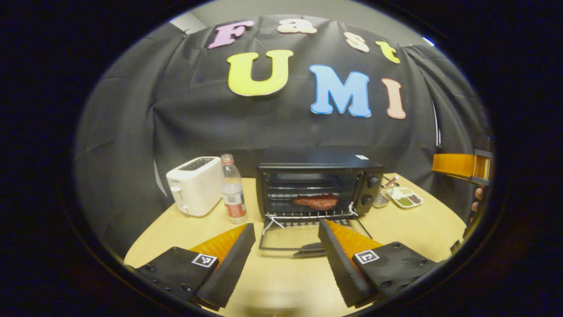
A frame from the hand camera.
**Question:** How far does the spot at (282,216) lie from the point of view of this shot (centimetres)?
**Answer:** approx. 38.8cm

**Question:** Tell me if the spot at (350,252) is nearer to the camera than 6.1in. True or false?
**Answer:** true

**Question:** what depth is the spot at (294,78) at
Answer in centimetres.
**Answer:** approx. 58.9cm

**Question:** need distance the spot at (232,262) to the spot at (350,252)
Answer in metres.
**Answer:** approx. 0.083m

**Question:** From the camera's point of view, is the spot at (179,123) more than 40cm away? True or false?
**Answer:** true

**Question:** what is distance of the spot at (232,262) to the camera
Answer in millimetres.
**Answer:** approx. 69mm

